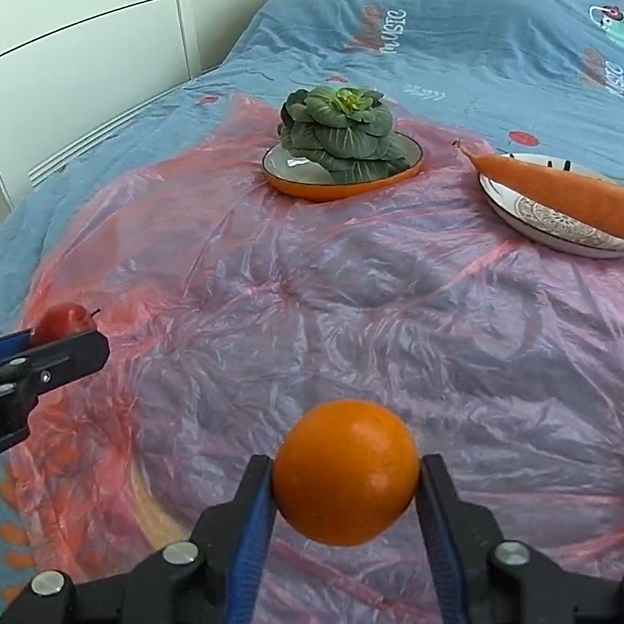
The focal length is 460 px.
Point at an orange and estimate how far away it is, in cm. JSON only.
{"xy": [347, 465], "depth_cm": 10.2}
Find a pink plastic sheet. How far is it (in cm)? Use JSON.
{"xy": [248, 307], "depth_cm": 33.3}
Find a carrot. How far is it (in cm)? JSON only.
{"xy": [619, 210], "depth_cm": 35.0}
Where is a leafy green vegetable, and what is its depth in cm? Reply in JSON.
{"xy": [339, 130], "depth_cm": 41.5}
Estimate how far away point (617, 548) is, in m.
0.197
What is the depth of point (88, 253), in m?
0.385
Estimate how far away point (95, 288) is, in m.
0.332
